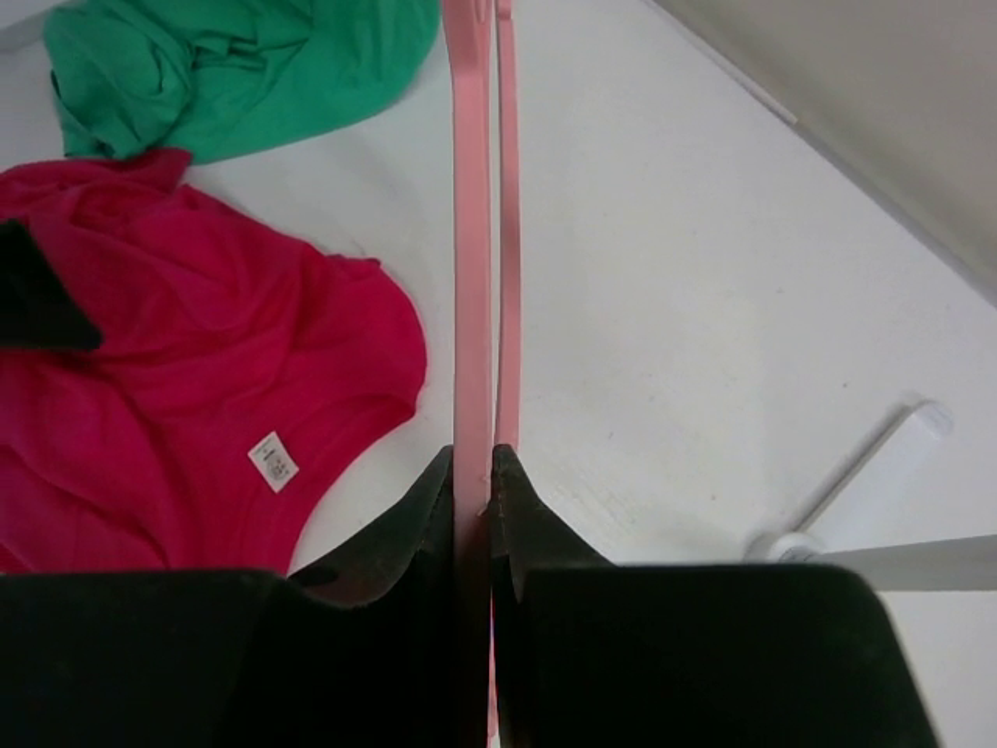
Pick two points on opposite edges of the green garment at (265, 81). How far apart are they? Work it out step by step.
Real size ≈ 26.5 cm
Endpoints: (53, 81), (412, 81)
Size in pixels = 412 - 53 = 359 px
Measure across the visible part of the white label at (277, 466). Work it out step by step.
Real size ≈ 3.1 cm
Endpoints: (260, 442), (287, 480)
Size in pixels = √((287 - 260)² + (480 - 442)²) = 47 px
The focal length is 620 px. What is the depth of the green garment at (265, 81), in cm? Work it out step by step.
Depth = focal length · real size / size in pixels = 620 · 26.5 / 359 = 45.8 cm
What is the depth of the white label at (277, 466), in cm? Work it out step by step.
Depth = focal length · real size / size in pixels = 620 · 3.1 / 47 = 40.9 cm
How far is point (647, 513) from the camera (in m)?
0.441
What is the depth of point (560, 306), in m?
0.484
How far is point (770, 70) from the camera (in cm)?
58.6
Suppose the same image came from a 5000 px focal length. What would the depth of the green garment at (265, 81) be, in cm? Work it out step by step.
Depth = focal length · real size / size in pixels = 5000 · 26.5 / 359 = 369.1 cm
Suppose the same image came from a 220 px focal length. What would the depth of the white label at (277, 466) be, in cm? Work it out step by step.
Depth = focal length · real size / size in pixels = 220 · 3.1 / 47 = 14.5 cm
